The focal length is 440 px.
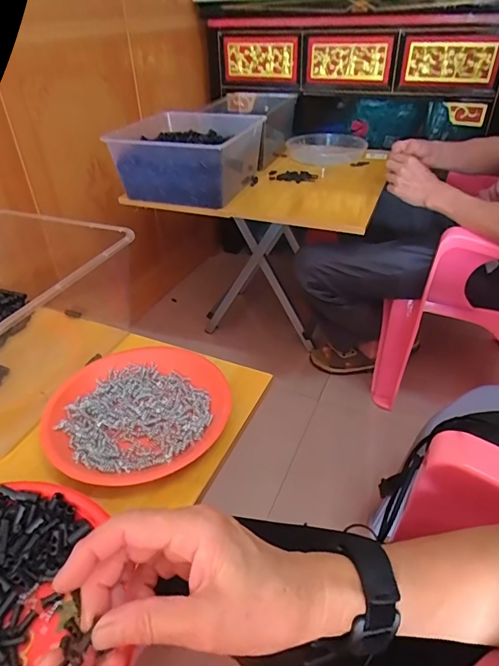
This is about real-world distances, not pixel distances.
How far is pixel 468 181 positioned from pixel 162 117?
2.725 feet

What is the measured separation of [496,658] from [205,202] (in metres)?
0.904

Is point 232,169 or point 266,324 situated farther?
point 266,324

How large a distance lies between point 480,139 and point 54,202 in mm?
1110

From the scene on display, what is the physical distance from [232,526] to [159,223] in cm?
137.4

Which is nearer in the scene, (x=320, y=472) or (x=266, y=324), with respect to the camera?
(x=320, y=472)

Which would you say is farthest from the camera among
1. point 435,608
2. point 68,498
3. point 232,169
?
point 232,169

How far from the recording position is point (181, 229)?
155.6cm

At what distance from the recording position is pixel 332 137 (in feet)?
4.426

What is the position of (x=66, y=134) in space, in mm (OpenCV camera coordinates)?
(-455, -492, 1079)

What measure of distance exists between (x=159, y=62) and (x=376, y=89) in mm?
713

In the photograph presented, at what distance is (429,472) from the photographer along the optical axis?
0.450 meters

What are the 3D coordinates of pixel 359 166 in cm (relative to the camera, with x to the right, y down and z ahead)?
(31.0, -46.6, 122.2)

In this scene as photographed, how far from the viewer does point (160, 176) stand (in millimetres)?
981

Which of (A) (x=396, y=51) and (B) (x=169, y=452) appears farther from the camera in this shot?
(A) (x=396, y=51)

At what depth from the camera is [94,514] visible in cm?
36.7

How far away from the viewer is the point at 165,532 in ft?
0.762

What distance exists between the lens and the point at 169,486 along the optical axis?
0.420 m

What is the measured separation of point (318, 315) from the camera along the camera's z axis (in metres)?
1.144

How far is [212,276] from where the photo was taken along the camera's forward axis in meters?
1.625

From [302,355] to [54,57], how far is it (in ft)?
3.258

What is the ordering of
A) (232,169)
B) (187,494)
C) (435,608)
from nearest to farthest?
(435,608) → (187,494) → (232,169)

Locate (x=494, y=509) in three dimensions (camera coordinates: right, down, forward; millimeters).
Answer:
(243, 175, 431)
